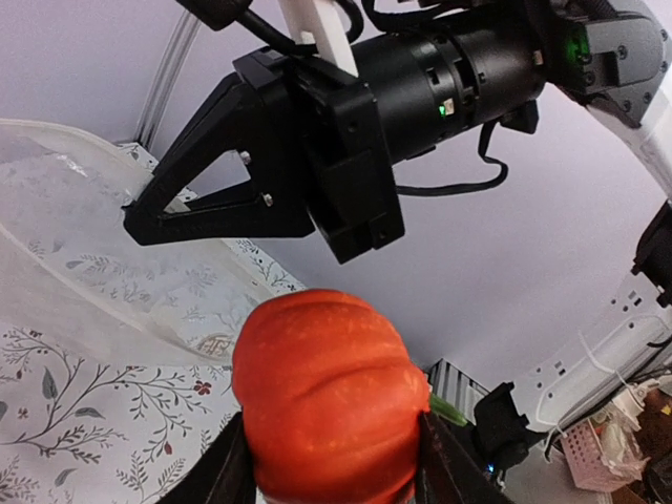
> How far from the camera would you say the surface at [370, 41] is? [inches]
5.1 inches
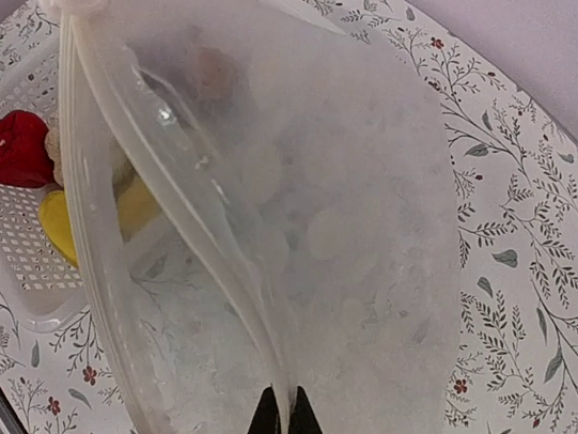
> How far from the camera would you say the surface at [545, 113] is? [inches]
14.6 inches
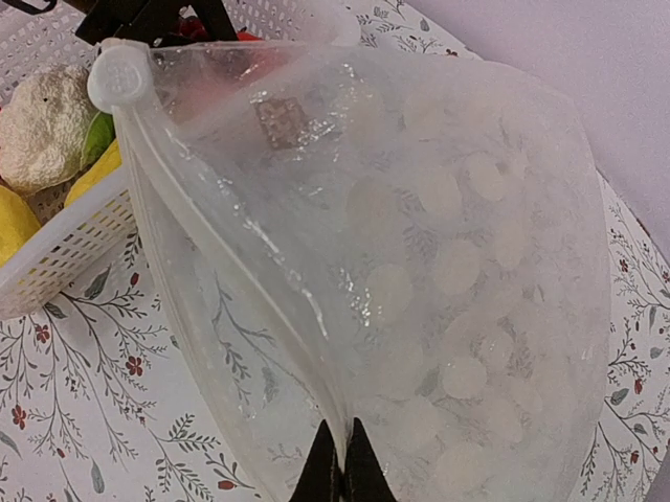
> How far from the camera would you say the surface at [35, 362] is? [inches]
7.7 inches
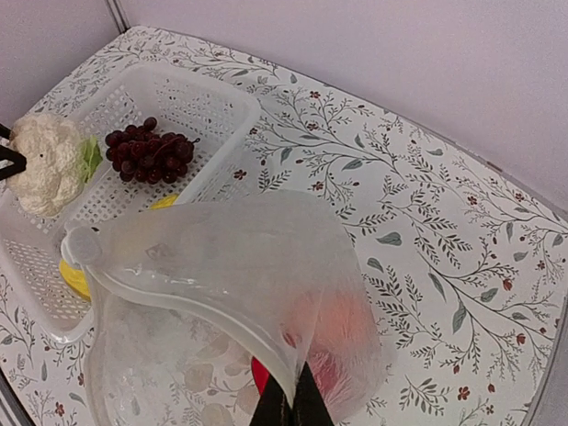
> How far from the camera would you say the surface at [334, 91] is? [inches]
19.5 inches
